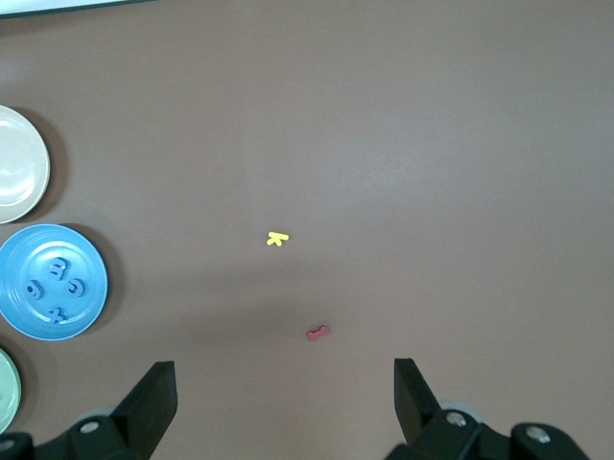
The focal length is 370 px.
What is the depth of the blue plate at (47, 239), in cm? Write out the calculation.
Physical span: about 19.8 cm
Opposite edges: (54, 224), (54, 340)
Apparent span = 340 - 224 = 116 px
Distance = focal length * physical span / apparent span = 370 * 19.8 / 116 = 63.2 cm
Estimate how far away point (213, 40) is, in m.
0.609
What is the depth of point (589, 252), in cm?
60.4
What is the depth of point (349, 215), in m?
0.616
